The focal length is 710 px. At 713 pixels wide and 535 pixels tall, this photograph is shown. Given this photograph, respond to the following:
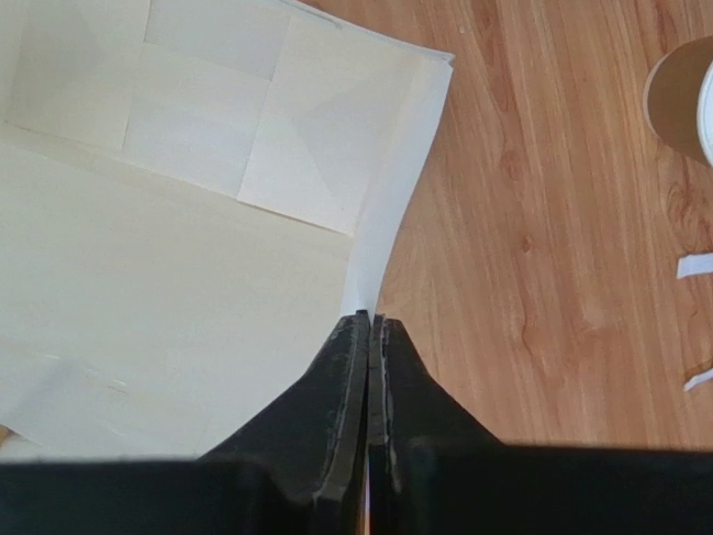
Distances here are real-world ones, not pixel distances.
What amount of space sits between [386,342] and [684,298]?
15.11 inches

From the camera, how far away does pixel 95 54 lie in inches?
15.17

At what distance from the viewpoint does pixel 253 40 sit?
15.26 inches

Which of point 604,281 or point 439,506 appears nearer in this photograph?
point 439,506

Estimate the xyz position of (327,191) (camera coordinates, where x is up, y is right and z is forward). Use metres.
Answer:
(0.043, -0.016, 0.405)

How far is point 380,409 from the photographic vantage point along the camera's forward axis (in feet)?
0.309

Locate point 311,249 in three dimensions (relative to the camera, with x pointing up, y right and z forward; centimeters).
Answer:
(1.0, -2.4, 38.2)

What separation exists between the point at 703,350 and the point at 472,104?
0.733 feet

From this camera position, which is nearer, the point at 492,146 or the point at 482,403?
the point at 492,146

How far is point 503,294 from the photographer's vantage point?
0.442 metres

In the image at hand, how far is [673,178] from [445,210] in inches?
5.59

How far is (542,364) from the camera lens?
1.497ft

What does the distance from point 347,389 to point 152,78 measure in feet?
1.098

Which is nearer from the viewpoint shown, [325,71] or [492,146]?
[325,71]

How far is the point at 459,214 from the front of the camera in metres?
0.428

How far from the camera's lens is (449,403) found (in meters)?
0.096

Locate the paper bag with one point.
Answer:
(6,185)

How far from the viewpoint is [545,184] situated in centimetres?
42.5
